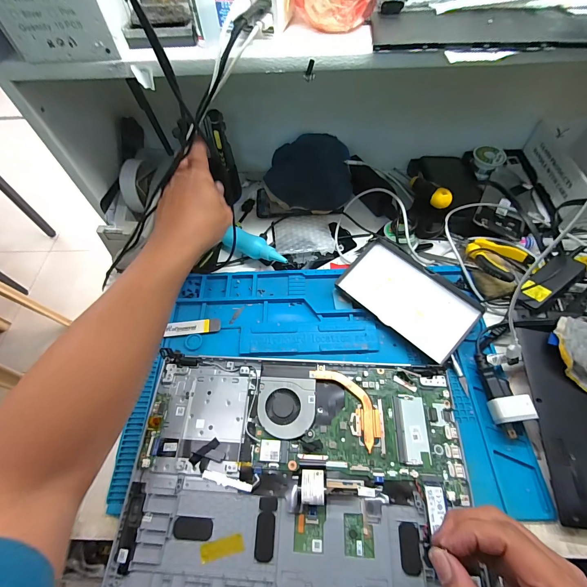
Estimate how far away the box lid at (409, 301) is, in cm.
43.6
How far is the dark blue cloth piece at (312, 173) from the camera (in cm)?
55.6
